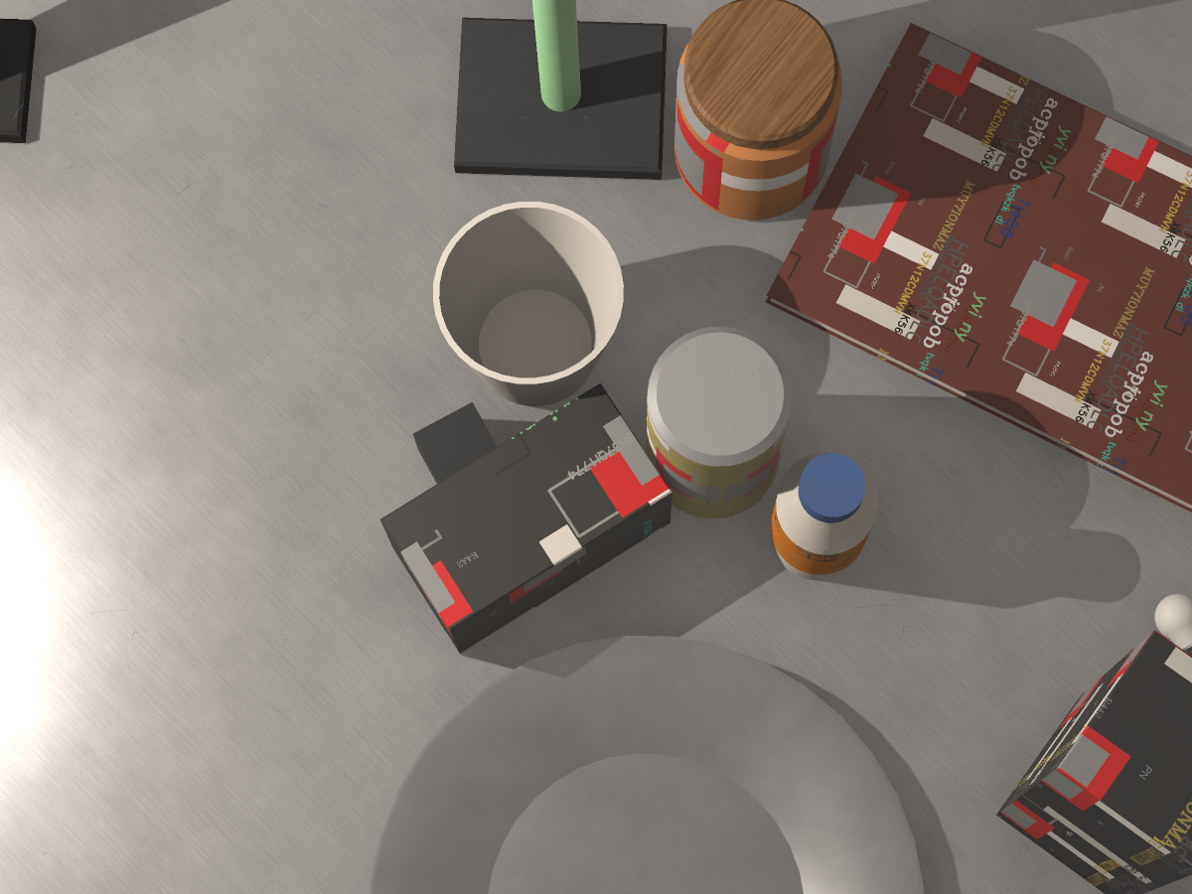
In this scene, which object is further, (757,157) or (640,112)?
(640,112)

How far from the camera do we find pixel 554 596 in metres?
1.309

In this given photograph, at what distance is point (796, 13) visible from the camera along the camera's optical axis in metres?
1.257

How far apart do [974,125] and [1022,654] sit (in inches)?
10.64

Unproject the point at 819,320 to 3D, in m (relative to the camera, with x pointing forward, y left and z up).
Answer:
(1.327, -0.111, 0.063)

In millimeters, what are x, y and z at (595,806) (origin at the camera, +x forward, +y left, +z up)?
(1281, 0, -173)

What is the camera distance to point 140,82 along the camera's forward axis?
4.514 ft

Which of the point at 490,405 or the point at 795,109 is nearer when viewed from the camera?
the point at 795,109

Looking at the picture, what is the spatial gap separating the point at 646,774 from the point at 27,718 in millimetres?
304

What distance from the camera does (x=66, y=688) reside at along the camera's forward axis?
1.302 m

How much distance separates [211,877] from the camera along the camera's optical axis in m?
1.279

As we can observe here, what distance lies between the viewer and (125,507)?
1.323m

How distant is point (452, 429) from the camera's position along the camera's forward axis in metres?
1.296

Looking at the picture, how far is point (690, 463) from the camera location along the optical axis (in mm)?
1208

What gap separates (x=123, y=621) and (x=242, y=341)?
0.153m

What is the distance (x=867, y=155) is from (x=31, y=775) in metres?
0.518
